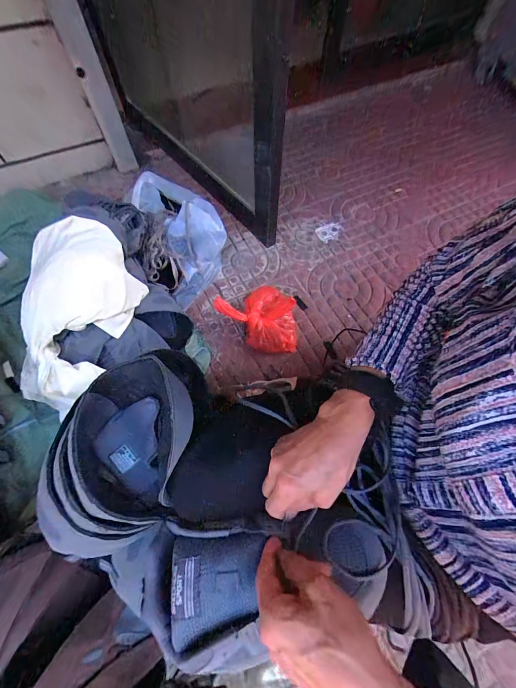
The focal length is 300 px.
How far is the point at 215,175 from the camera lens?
94.1 cm

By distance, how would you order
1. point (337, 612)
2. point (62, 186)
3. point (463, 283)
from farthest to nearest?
1. point (62, 186)
2. point (463, 283)
3. point (337, 612)

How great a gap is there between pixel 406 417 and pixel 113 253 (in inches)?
26.12

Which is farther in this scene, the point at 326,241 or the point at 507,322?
the point at 326,241

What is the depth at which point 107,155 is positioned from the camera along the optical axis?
1.101 metres

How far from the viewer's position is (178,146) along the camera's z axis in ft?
3.641

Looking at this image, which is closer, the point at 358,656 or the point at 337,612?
the point at 358,656

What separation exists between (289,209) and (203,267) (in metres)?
0.442

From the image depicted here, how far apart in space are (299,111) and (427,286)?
0.823 m

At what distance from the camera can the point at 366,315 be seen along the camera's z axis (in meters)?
0.897

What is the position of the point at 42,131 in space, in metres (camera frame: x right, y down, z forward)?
(-0.718, -0.708, 0.990)

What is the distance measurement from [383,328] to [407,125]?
1.334 meters

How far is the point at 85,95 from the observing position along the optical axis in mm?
936

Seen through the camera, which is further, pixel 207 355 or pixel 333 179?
pixel 333 179

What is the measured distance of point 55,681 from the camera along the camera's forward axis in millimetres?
352

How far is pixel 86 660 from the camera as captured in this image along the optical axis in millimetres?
374

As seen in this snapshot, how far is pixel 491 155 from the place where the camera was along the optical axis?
1268mm

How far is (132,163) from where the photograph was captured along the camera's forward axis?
45.00 inches

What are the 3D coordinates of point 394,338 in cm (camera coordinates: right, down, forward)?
(14.1, -0.6, 30.7)

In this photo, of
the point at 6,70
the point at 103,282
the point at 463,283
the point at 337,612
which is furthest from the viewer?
the point at 6,70

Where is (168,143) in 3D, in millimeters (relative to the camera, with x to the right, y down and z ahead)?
(-333, -749, 1105)

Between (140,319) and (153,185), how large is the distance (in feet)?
1.702

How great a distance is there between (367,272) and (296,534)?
0.895 metres
